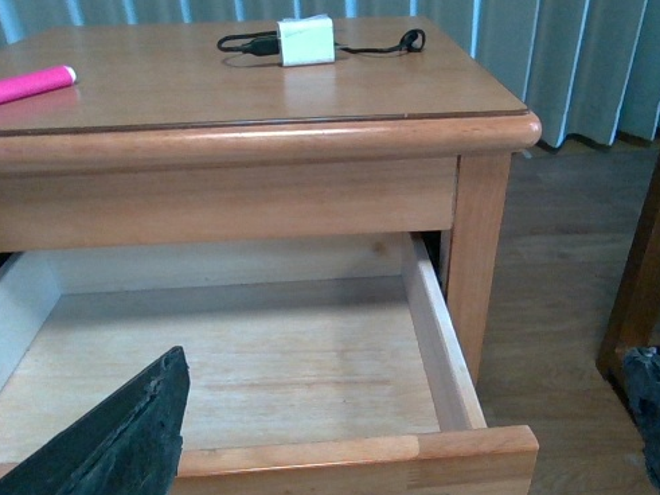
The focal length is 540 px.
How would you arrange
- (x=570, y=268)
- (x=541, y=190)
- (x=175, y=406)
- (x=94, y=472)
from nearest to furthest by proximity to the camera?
1. (x=94, y=472)
2. (x=175, y=406)
3. (x=570, y=268)
4. (x=541, y=190)

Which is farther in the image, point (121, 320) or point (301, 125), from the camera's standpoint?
point (121, 320)

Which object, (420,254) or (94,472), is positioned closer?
(94,472)

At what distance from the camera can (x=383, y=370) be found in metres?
0.428

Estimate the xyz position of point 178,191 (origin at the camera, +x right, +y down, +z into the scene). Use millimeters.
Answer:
(-104, -38, 372)

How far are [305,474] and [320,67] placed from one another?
1.145 ft

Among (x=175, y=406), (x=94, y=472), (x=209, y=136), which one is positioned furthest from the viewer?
(x=209, y=136)

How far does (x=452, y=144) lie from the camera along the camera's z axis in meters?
0.352

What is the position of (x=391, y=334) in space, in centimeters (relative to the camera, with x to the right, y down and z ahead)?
(5.4, 7.5, 46.2)

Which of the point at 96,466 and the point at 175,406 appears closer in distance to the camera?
the point at 96,466

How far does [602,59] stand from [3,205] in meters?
1.572

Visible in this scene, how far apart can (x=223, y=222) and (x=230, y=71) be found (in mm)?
161

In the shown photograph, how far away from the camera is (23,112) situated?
0.385 meters

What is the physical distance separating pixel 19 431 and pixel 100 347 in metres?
0.089

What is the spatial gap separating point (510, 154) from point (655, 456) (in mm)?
307

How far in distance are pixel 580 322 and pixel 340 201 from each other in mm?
692

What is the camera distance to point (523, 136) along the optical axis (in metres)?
0.354

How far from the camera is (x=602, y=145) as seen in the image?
61.87 inches

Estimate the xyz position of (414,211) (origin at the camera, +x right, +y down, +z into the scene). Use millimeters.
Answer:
(62, -26, 388)

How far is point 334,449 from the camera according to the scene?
0.245m

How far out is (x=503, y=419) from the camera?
743 millimetres

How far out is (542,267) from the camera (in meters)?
1.048

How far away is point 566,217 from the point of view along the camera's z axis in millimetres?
1214
